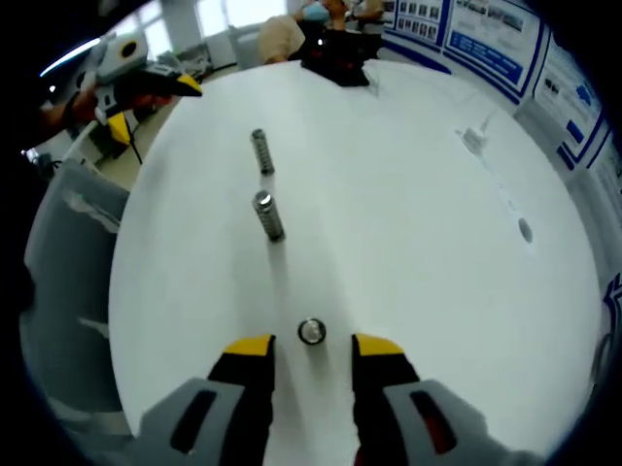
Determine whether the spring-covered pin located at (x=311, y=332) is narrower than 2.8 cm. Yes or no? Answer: Yes.
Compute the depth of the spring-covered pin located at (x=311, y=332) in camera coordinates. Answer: 9.7 cm.
